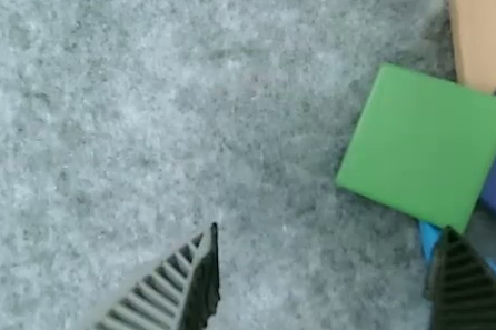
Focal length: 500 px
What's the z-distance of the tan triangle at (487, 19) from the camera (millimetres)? 133mm.
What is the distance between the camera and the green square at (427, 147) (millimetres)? I'd estimate 127mm.
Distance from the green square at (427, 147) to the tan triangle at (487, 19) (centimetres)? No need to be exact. Around 4cm.
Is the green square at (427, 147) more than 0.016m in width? yep
